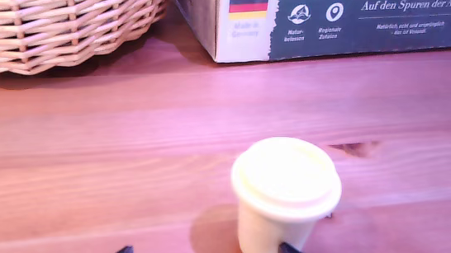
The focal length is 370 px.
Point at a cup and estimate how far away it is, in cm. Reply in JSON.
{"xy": [284, 179], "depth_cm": 12.8}
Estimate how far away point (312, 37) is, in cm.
28.1
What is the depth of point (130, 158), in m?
0.203
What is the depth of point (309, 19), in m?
0.271
